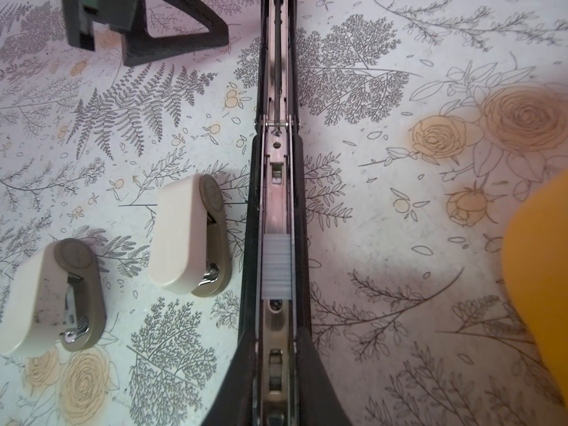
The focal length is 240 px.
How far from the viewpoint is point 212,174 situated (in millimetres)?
166

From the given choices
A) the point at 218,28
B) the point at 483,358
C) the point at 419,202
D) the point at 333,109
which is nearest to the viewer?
the point at 483,358

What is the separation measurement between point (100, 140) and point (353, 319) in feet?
0.801

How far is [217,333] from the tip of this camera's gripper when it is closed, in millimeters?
53

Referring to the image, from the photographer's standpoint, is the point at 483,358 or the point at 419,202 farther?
the point at 419,202

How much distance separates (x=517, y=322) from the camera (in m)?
0.105

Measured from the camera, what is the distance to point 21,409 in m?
0.150

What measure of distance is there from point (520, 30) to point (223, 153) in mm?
195

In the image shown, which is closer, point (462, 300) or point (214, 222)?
point (462, 300)

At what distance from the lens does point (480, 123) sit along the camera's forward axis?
0.435 ft

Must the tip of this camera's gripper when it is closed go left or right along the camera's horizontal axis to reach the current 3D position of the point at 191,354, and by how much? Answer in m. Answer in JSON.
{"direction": "left", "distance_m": 0.048}

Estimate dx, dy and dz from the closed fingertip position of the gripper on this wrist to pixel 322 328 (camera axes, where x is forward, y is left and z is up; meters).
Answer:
(0.027, -0.023, -0.006)

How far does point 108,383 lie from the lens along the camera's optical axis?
141 mm

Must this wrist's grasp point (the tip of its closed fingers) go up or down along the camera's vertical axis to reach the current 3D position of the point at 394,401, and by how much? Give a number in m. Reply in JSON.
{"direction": "down", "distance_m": 0.029}

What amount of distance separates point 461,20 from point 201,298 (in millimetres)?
232

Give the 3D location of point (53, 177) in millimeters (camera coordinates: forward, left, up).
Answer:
(208, 209, 30)

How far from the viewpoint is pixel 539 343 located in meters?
0.093

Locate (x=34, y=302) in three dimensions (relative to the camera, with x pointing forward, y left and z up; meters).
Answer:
(0.124, 0.133, -0.045)

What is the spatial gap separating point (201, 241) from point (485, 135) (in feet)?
0.522

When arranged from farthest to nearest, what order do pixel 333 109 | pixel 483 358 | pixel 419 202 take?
pixel 333 109 → pixel 419 202 → pixel 483 358

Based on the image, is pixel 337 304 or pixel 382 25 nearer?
pixel 337 304

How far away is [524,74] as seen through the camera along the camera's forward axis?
135 millimetres

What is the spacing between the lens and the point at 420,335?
112mm

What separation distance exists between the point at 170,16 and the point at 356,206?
0.868 feet

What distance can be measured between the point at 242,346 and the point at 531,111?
176 millimetres

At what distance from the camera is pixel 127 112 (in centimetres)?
21.0

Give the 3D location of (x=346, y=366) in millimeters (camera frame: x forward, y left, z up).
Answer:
(115, -29, -67)
